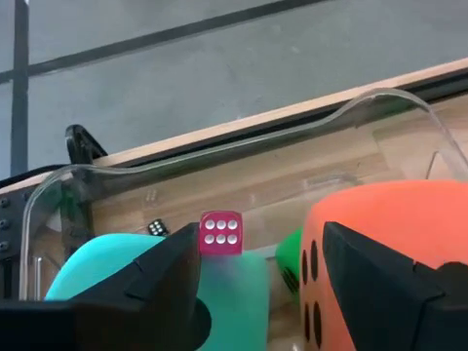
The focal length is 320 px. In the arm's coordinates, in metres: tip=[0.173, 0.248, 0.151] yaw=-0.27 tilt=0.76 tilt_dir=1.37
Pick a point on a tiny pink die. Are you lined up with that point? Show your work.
Tiny pink die: at (220, 234)
Spot straight below the gripper: (263, 279)
Gap right in the picture ≈ -0.015 m
Gap up in the picture ≈ -0.002 m
Picture right, in the arm's axes = (cos(yaw), sin(yaw)) = (cos(-0.27), sin(-0.27)) = (0.964, -0.267)
Picture up, in the arm's axes = (-sin(yaw), cos(yaw)) = (0.267, 0.964)
Move = gap right · picture right + gap up · picture up = -0.015 · (0.964, -0.267) + (-0.002) · (0.267, 0.964) = (-0.015, 0.002) m
Target = tip + move = (0.173, 0.248) + (-0.015, 0.002) = (0.158, 0.250) m
Distance to move = √((-0.015)² + 0.002²) = 0.015 m
Lined up (within 0.02 m)? 0.015 < 0.02, so yes
